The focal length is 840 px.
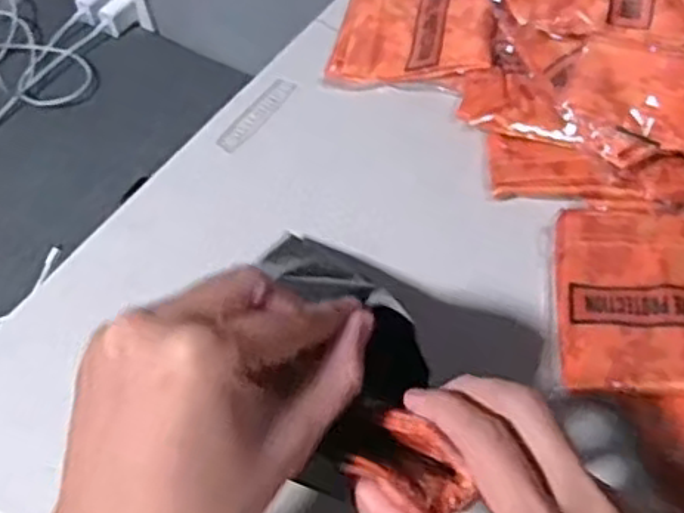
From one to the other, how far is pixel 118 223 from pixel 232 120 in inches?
4.42

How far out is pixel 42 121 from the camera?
1104mm

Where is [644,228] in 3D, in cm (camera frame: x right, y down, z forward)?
(18.5, -1.8, 50.0)

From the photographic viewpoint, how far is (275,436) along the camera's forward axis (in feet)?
0.99

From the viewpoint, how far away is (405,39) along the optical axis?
604 mm

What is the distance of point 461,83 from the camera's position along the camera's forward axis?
22.82 inches

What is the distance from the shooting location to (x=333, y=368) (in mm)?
324

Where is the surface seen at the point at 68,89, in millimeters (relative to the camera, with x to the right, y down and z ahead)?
(-367, -227, 1135)

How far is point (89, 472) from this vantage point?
0.972ft

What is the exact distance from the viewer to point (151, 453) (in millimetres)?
284

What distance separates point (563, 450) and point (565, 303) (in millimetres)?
177

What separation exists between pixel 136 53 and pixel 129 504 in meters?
0.95

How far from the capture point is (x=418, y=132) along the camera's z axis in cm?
57.4

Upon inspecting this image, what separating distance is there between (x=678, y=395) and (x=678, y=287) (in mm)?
67

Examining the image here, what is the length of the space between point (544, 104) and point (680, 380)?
7.72 inches

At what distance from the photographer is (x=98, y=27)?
1176 mm

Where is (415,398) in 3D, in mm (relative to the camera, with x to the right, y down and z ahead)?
(31, 58, 348)

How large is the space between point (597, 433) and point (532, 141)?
0.20m
